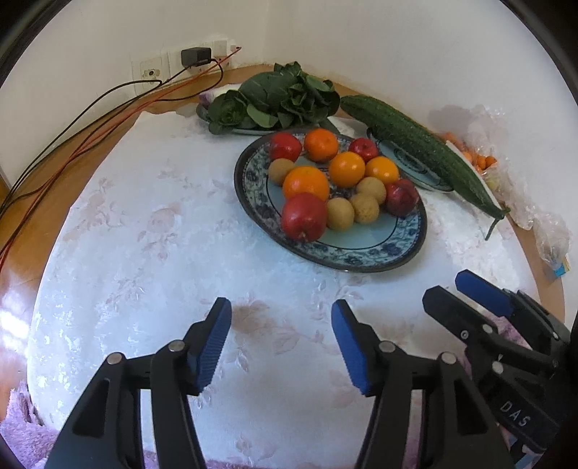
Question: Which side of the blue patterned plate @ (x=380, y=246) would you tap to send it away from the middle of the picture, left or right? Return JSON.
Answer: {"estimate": "left"}

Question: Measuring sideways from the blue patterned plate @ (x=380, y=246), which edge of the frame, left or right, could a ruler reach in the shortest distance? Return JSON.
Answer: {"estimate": "right"}

